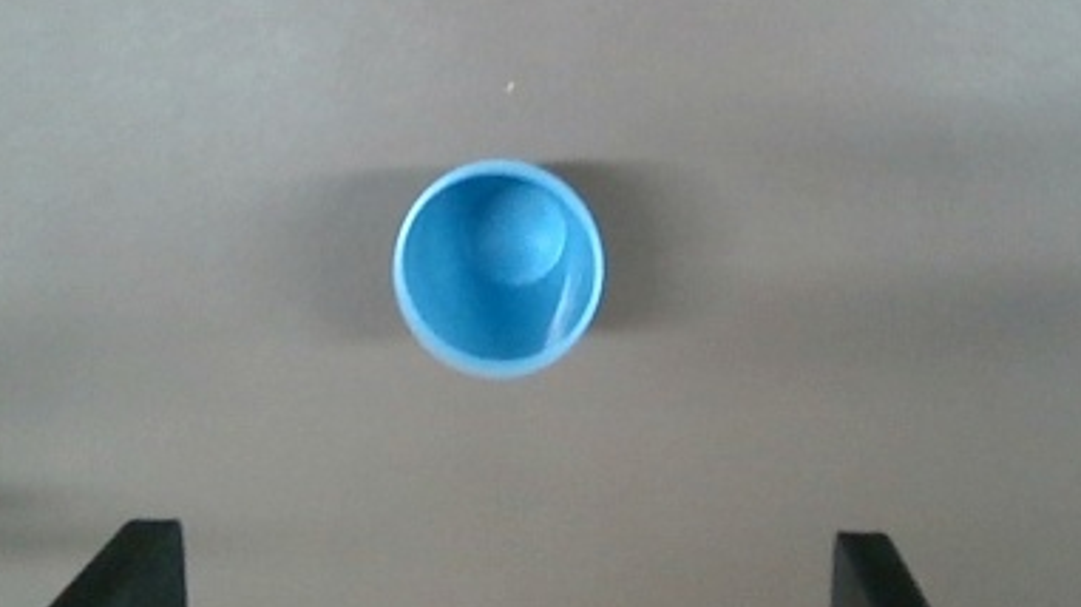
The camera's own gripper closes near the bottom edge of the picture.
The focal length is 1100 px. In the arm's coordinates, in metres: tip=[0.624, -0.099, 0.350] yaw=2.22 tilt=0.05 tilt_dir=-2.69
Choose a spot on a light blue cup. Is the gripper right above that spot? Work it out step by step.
Light blue cup: at (497, 251)
Going straight down, the gripper lands at: (551, 283)
Error right in the picture ~ -0.025 m
Error up in the picture ~ 0.014 m
Picture right, in the arm's axes = (cos(yaw), sin(yaw)) = (cos(2.22), sin(2.22)) = (-0.605, 0.797)
Picture up, in the arm's axes = (-sin(yaw), cos(yaw)) = (-0.797, -0.605)
Move = error right * picture right + error up * picture up = -0.025 * (-0.605, 0.797) + 0.014 * (-0.797, -0.605) = (0.004, -0.028) m
Target = tip + move = (0.624, -0.099) + (0.004, -0.028) = (0.628, -0.127) m
Distance to move = sqrt(0.004**2 + (-0.028)**2) = 0.028 m
Lined up (within 0.02 m)? 0.028 >= 0.02, so no
